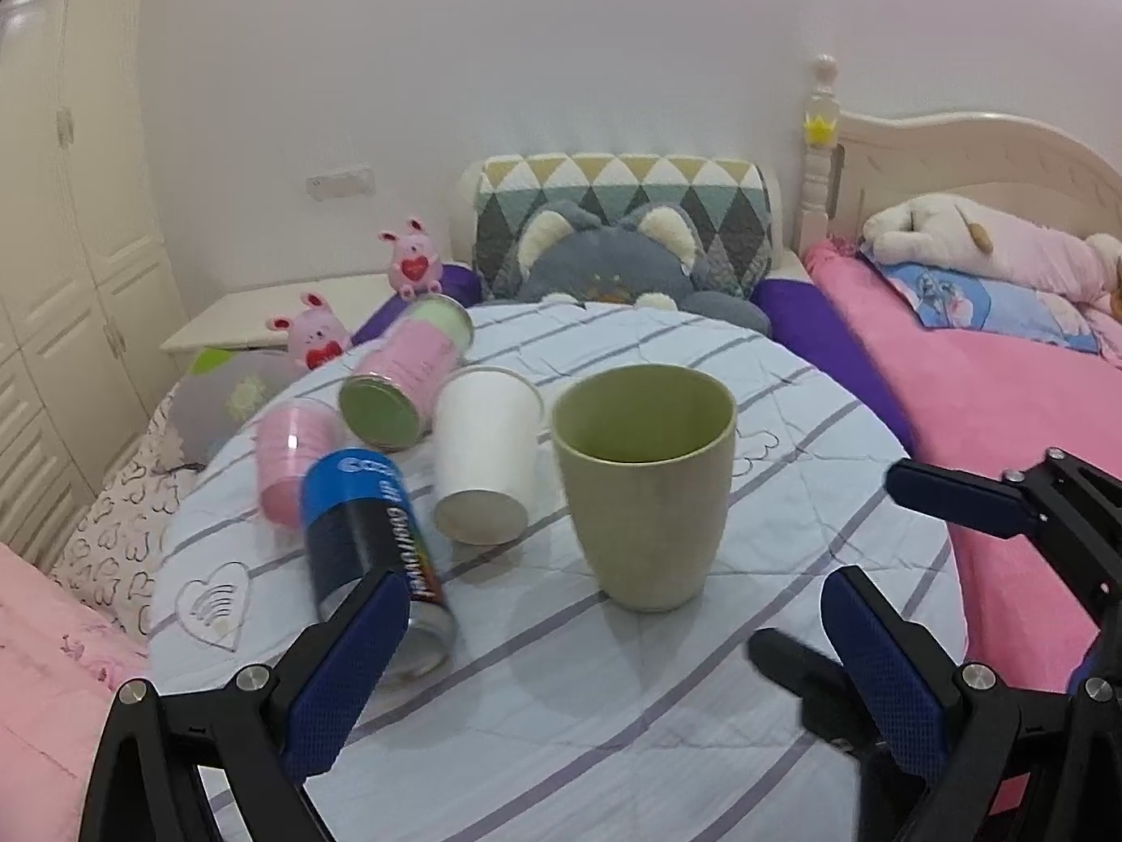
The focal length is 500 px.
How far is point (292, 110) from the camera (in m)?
1.017
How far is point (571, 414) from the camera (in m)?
0.220
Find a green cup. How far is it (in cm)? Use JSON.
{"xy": [643, 436], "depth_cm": 24.3}
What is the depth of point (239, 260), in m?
1.326
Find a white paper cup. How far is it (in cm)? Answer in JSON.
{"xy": [490, 410], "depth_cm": 27.5}
